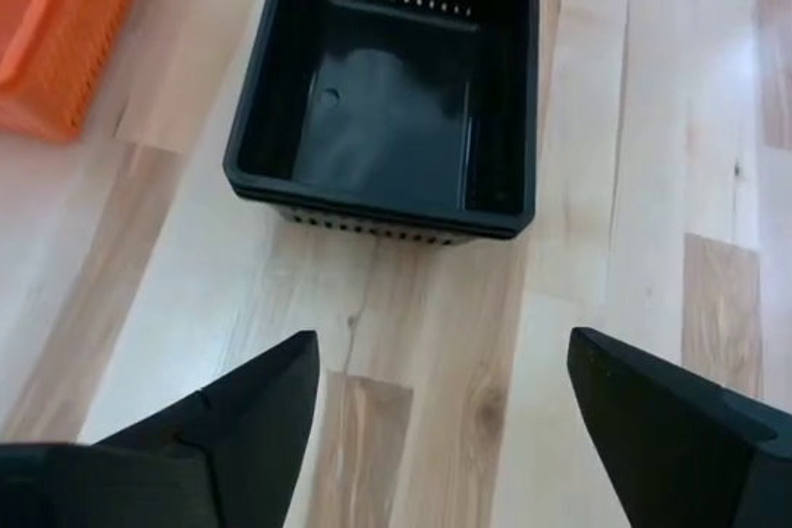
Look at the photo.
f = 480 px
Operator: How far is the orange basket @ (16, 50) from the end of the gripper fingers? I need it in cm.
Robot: ~18.7 centimeters
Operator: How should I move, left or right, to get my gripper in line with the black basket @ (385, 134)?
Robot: left
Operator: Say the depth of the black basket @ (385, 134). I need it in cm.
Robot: ~24.3 centimeters
